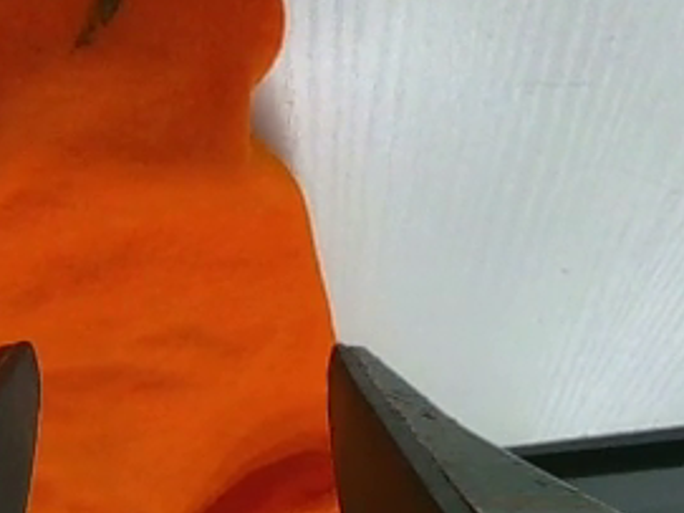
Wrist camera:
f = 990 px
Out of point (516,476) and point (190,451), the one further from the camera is point (190,451).
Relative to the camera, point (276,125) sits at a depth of 20.5 centimeters.
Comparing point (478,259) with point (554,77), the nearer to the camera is point (554,77).
